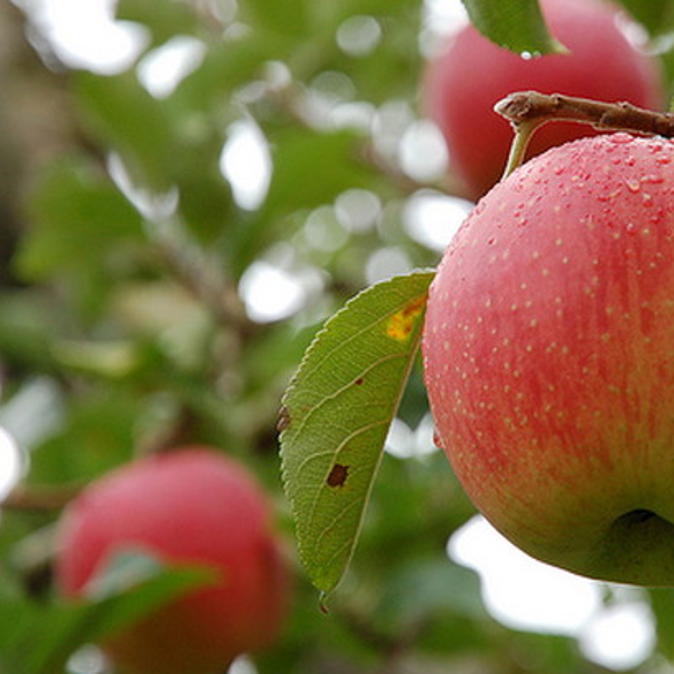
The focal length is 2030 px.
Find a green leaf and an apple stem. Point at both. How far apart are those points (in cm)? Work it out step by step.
Green leaf: at (346, 419), depth ≈ 38.7 cm
Apple stem: at (519, 145), depth ≈ 37.1 cm
Gap in the image plane ≈ 6.0 cm
Depth gap = 38.7 - 37.1 = 1.6 cm
Straight-line distance = sqrt(gap in the image plane^2 + depth gap^2) = sqrt(6.0^2 + 1.6^2) = 6.2 cm
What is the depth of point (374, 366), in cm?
38.9
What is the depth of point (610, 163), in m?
0.36
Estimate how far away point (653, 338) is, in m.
0.34
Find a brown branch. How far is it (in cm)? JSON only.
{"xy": [673, 124], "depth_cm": 36.8}
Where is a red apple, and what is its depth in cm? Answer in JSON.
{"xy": [643, 358], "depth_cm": 33.6}
